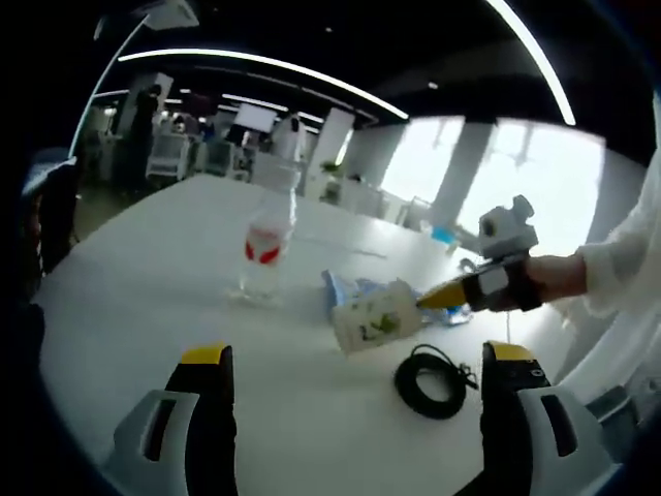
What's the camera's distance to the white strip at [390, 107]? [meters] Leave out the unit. 3.780
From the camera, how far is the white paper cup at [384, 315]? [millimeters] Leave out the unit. 208
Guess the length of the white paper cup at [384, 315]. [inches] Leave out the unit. 3.4
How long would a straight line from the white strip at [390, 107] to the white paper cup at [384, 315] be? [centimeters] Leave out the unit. 479.0
